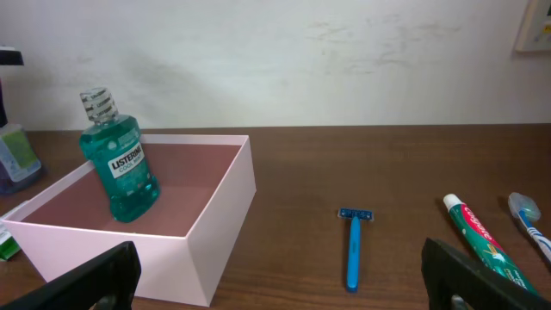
Would the teal bottle at (109, 140) be right of centre in a horizontally flipped copy of this image?
Answer:
yes
Relative to the teal bottle at (109, 140), is a leftward gripper move in the camera view a move toward or away from it?
Answer:
toward
